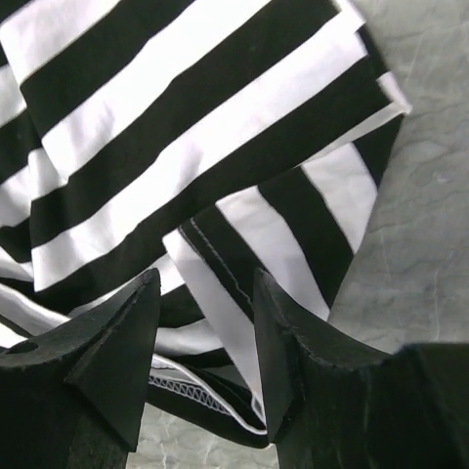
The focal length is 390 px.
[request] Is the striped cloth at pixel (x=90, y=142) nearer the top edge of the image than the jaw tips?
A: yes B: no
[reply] A
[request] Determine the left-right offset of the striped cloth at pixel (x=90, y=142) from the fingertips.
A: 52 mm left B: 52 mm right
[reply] A
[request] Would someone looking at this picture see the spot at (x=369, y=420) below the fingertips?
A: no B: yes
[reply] B
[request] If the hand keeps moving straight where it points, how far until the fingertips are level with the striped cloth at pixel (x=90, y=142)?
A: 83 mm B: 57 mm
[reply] B
